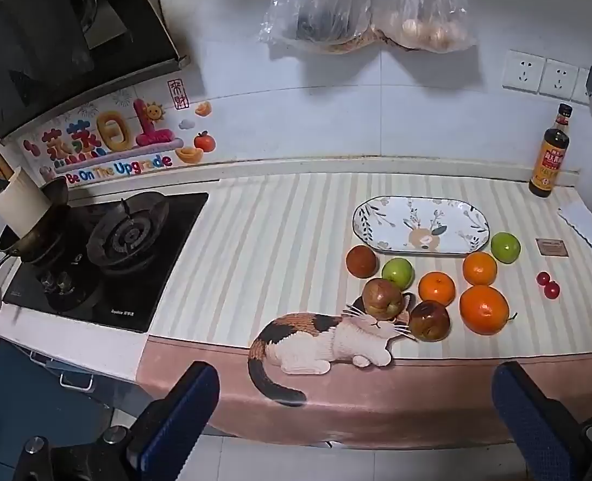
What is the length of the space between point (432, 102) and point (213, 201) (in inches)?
21.87

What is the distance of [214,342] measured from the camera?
53.7cm

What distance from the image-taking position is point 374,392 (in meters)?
0.431

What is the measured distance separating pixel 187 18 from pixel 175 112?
24.4 cm

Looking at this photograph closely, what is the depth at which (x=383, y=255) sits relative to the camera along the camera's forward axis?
599 millimetres

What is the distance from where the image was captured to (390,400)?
1.368 feet

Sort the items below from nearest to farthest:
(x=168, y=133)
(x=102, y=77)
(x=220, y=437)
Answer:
(x=102, y=77)
(x=168, y=133)
(x=220, y=437)

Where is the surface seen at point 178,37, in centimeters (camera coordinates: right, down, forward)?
(-27.2, -43.7, 59.3)

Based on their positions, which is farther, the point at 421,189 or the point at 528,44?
the point at 421,189

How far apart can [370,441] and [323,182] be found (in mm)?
569

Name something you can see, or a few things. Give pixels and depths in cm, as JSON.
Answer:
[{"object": "oval patterned plate", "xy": [422, 225], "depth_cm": 62.7}, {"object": "gas hob", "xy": [107, 256], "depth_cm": 71.2}, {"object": "folded white cloth", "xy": [586, 226], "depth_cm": 53.2}, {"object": "dark sauce bottle", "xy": [550, 156], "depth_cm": 55.6}, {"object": "small brown card", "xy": [553, 246], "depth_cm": 53.6}]

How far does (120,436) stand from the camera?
0.072 m

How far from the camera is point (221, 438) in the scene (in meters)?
1.088

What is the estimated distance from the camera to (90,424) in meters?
1.016

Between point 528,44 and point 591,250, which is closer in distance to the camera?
point 528,44

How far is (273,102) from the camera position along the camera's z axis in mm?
694

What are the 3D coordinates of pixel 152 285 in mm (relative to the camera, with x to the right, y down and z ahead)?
(-305, 87, 650)

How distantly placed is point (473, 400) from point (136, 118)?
0.958 m
